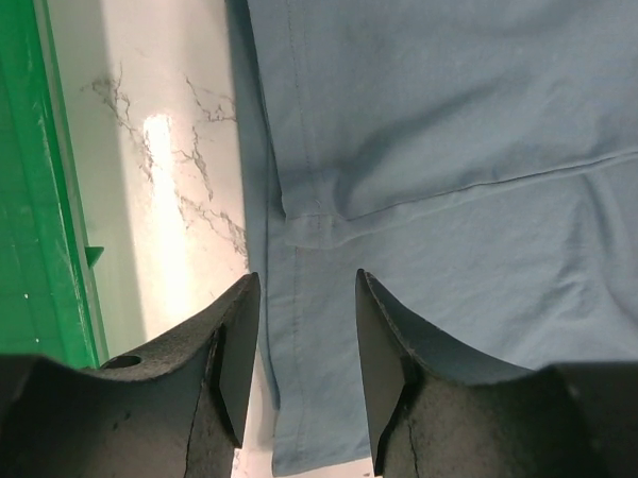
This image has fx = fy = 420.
In the image, is the green plastic tray at 31,302 up or down from the cloth at 402,96?
down
Which way do you shift the gripper sideways to widen the gap between it and the green plastic tray at 31,302?
right
From the camera's view, is the cloth at 402,96 positioned to the right of the gripper?
yes
